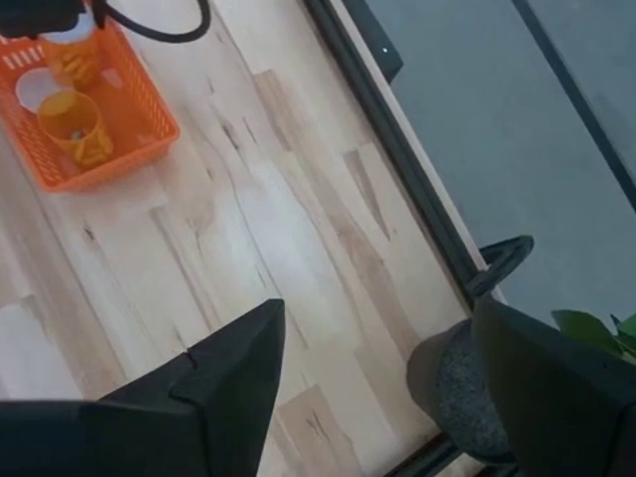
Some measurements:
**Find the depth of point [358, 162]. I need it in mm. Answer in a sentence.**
The z-distance from the camera to point [358, 162] is 459 mm.

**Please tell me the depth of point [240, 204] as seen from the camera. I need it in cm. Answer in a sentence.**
Point [240, 204] appears at a camera distance of 42.0 cm.

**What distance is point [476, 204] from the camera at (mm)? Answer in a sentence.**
The estimated depth of point [476, 204] from the camera is 1467 mm.

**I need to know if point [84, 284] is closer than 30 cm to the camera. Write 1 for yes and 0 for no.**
0

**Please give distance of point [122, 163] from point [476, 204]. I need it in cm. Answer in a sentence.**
The direct distance between point [122, 163] and point [476, 204] works out to 132.4 cm.

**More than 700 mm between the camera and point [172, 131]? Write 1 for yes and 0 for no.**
0

